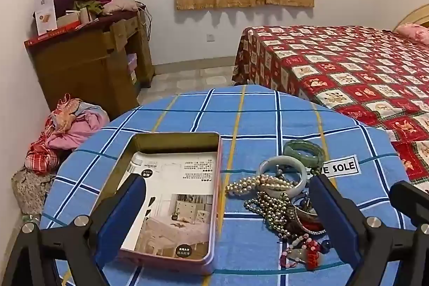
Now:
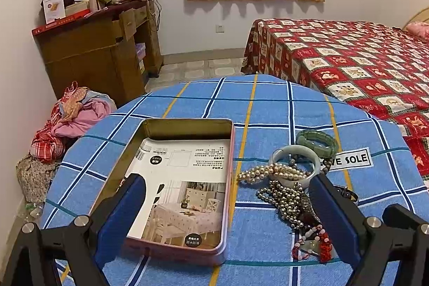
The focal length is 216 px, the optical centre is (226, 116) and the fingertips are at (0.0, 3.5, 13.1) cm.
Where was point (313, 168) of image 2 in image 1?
[301, 178]
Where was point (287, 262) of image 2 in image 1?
[275, 270]
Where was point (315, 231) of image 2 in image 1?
[301, 240]
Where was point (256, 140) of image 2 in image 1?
[244, 151]
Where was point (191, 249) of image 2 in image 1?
[182, 259]
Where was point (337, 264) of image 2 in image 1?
[325, 271]
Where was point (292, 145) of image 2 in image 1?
[279, 156]
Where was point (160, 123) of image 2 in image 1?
[150, 137]
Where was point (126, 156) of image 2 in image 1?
[118, 170]
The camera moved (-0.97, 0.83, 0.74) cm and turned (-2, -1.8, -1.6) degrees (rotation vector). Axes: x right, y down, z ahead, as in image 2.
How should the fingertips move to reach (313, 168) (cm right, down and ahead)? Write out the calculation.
Same point in image 1: (301, 178)
Lens distortion: small
Corrected for the turn = (301, 178) rotated by (2, 1.8, 1.6) degrees = (306, 173)
Parallax in x = 306 − 313 = -7 px, too small to triangulate
Depth by eye ≈ 26.7 cm
Right of the camera ≈ 11.7 cm
Down from the camera ≈ 7.0 cm
Offset = (right, down, depth) − fingertips = (11.7, 7.0, 26.7) − (0.0, 3.5, 13.1) = (11.7, 3.5, 13.6) cm
Between the fingers? no
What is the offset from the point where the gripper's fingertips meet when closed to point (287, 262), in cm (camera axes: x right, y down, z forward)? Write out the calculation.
Same point in image 1: (275, 270)
Lens distortion: too large to triangulate
Depth by eye ≈ 17.9 cm
Right of the camera ≈ 6.3 cm
Down from the camera ≈ 15.1 cm
Offset = (right, down, depth) − fingertips = (6.3, 15.1, 17.9) − (0.0, 3.5, 13.1) = (6.3, 11.6, 4.8) cm
Between the fingers? no
